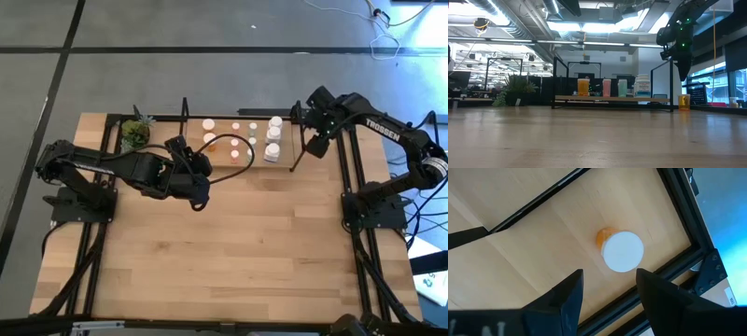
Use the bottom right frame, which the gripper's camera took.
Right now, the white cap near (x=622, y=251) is 55 mm from the gripper tips.
